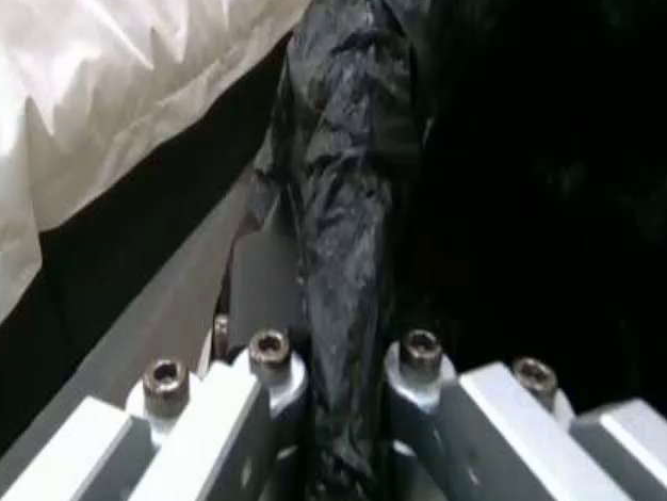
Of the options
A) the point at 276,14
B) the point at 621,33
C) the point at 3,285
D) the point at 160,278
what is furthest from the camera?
the point at 276,14

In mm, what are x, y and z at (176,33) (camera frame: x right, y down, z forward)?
(-179, -185, 568)

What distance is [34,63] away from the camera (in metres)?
0.390

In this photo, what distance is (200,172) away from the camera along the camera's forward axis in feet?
2.270

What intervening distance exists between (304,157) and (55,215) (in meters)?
0.402

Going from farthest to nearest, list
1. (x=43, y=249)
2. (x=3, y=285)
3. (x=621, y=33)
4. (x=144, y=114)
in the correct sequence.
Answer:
(x=144, y=114), (x=43, y=249), (x=3, y=285), (x=621, y=33)

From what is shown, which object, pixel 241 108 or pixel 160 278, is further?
pixel 241 108

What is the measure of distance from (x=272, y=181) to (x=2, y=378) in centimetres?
40.4

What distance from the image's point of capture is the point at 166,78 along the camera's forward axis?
0.557m

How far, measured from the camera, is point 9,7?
37.9cm

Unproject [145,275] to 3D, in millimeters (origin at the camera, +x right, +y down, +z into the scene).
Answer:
(-224, 23, 596)

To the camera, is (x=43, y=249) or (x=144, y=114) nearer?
(x=43, y=249)

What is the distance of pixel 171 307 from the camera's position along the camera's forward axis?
2.044ft

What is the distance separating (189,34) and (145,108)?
4.14 inches

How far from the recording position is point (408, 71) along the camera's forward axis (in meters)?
0.117

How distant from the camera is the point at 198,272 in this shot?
2.257ft

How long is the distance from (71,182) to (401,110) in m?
0.409

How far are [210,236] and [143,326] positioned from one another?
175 mm

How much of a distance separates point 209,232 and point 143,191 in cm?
15.7

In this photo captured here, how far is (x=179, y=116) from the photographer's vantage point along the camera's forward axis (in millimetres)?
594

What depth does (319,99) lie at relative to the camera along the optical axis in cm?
11.5

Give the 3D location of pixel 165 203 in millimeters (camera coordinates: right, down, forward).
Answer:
(-207, -44, 620)

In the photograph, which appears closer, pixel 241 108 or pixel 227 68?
pixel 227 68
